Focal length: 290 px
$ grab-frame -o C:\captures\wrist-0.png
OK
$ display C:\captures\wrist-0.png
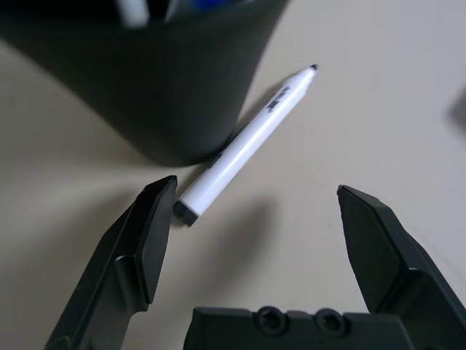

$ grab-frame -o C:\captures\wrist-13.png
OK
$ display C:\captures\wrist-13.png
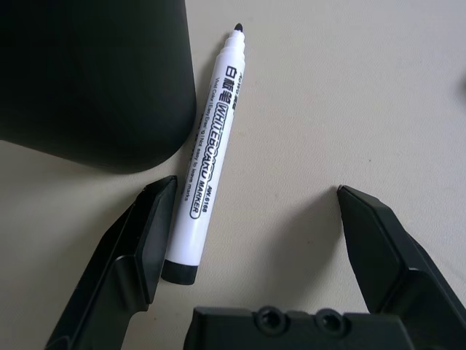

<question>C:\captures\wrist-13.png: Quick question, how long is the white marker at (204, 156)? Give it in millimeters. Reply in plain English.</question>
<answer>Around 125 mm, longest side.</answer>
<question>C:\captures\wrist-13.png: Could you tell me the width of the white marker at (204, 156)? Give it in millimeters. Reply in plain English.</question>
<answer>It measures about 14 mm.</answer>
